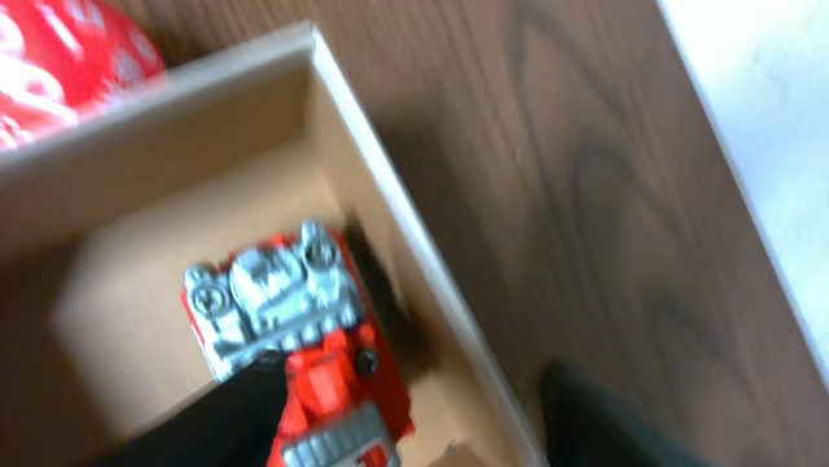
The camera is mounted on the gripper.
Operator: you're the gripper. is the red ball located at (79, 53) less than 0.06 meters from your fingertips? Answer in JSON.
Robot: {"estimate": false}
